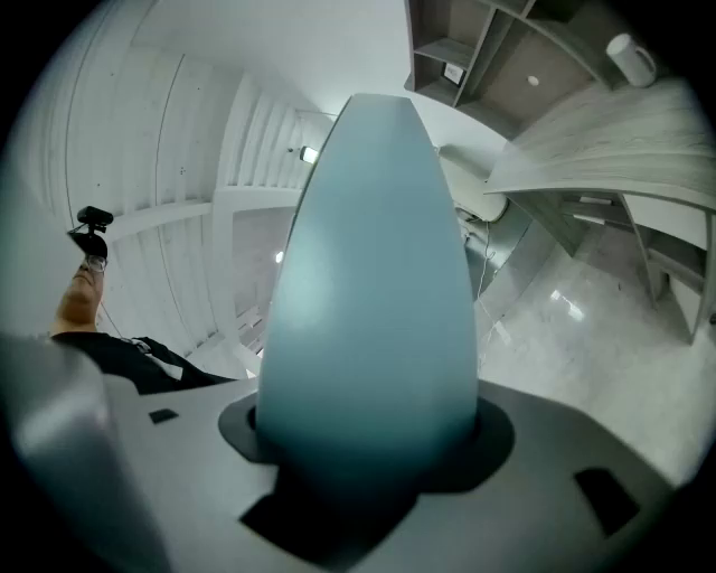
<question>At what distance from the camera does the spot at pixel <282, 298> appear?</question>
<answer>I'd say 2.6 in.</answer>
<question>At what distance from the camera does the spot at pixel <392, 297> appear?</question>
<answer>I'd say 2.7 in.</answer>
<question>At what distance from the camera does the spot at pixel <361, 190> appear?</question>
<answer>I'd say 3.3 in.</answer>
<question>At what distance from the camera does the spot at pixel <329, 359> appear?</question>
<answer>I'd say 2.4 in.</answer>
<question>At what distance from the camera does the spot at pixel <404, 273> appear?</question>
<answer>I'd say 2.8 in.</answer>
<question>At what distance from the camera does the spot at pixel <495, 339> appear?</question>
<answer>I'd say 43.1 in.</answer>
